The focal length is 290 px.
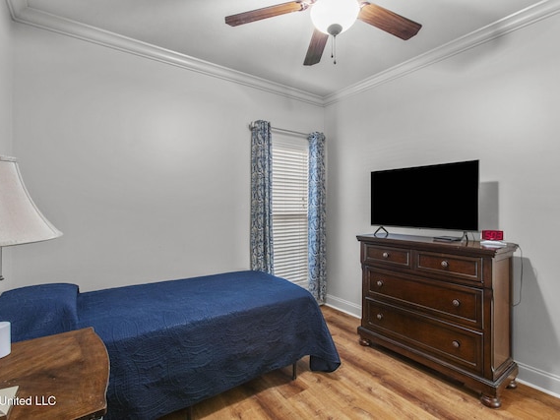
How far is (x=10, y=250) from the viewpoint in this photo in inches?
87.5

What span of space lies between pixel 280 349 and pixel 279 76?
9.29 ft

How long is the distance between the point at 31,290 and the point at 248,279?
5.08 ft

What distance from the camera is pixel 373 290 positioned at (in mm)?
2781

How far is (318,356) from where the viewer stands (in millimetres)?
2337

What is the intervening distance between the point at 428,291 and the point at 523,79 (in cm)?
183

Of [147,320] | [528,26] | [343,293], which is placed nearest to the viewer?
[147,320]

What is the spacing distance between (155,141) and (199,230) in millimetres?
975

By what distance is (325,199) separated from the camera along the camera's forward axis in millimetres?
3938

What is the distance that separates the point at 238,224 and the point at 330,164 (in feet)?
5.06

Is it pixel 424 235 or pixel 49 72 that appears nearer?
pixel 49 72

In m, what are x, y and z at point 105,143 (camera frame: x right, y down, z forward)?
(-1.52, -0.59, 2.59)

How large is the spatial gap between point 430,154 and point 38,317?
328cm

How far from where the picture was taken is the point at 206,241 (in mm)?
3108

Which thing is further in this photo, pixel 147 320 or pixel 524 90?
pixel 524 90

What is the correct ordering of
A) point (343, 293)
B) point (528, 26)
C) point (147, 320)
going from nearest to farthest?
1. point (147, 320)
2. point (528, 26)
3. point (343, 293)

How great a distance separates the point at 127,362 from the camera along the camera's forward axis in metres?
1.60

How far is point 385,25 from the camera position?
6.05 feet

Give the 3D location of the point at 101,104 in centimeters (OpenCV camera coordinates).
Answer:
(-155, -92, 258)

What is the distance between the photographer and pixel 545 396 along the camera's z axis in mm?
2089

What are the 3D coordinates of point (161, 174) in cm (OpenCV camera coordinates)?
(-114, -34, 285)

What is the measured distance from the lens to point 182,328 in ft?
5.91

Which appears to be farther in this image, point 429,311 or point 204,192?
point 204,192
